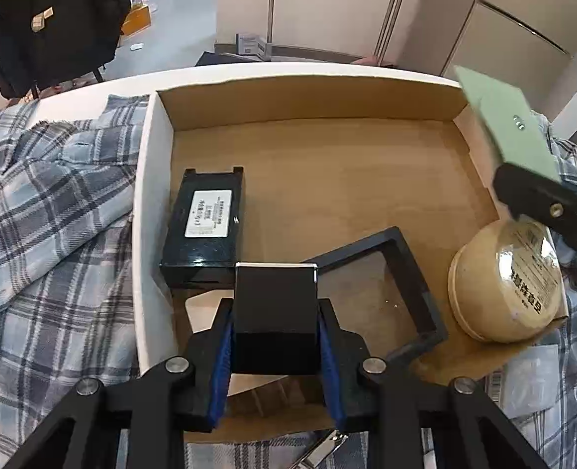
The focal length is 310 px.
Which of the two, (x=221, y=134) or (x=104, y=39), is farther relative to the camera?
(x=104, y=39)

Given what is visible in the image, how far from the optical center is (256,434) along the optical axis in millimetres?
104

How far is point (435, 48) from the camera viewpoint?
0.95 m

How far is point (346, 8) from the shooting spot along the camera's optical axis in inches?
42.91

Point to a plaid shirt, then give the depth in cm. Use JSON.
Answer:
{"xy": [27, 241], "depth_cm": 14.7}

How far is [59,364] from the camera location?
4.96 inches

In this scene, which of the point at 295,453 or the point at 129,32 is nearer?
the point at 295,453

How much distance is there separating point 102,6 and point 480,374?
4.332ft

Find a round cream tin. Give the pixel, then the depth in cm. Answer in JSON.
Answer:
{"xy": [510, 285], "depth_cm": 12.4}

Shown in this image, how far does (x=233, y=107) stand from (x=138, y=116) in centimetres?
7.7

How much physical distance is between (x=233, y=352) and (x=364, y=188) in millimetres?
131

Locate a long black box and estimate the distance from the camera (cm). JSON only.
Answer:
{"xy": [206, 227], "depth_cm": 13.5}

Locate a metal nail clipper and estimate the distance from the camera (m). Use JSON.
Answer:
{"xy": [310, 459], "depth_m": 0.121}

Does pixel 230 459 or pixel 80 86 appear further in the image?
pixel 80 86

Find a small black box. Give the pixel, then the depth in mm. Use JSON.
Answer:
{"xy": [276, 316], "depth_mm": 103}

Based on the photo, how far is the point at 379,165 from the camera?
0.645 feet

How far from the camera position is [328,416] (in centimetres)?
11.3

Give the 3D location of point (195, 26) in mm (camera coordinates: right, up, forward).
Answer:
(-567, 1293, 1515)

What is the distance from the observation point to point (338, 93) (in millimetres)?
187

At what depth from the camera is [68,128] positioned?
182 mm

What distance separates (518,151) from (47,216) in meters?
0.28

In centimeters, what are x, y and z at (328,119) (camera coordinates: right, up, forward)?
(2.9, 8.2, 20.6)
